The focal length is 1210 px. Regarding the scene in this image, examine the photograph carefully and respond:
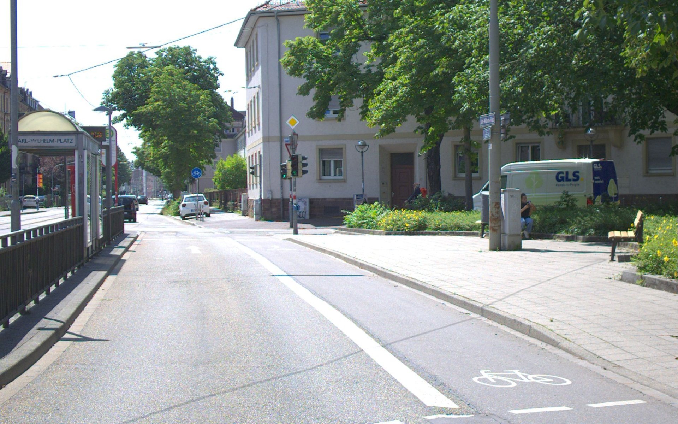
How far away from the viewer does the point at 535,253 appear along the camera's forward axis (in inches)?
975

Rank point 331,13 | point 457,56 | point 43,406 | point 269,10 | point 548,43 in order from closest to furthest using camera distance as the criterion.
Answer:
point 43,406 → point 548,43 → point 457,56 → point 331,13 → point 269,10

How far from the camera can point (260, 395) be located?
9.42 meters

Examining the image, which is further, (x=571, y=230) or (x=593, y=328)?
(x=571, y=230)

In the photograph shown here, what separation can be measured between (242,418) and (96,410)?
3.63 feet

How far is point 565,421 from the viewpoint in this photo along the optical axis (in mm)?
8468

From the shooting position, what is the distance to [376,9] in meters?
58.3

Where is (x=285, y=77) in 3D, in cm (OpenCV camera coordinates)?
(-253, -640, 5968)

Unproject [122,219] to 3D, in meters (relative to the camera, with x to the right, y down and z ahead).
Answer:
(-5.79, 0.31, 32.67)

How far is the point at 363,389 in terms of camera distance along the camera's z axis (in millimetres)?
9828

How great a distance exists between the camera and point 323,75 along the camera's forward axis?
52309 millimetres

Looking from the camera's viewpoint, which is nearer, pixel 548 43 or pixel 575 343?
pixel 575 343

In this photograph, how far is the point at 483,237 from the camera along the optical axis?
103 ft

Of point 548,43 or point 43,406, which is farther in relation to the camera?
point 548,43

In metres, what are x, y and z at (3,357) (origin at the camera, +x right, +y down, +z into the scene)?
(-2.86, 1.28, 10.39)

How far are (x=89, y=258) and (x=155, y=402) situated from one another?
12.9 meters

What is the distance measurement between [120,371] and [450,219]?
25119 millimetres

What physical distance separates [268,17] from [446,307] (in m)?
45.7

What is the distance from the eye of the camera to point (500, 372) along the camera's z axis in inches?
422

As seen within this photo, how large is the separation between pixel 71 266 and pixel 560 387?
1009cm

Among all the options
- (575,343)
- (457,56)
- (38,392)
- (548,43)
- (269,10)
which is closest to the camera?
(38,392)

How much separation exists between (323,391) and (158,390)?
1309 millimetres

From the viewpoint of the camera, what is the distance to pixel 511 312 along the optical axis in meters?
14.6
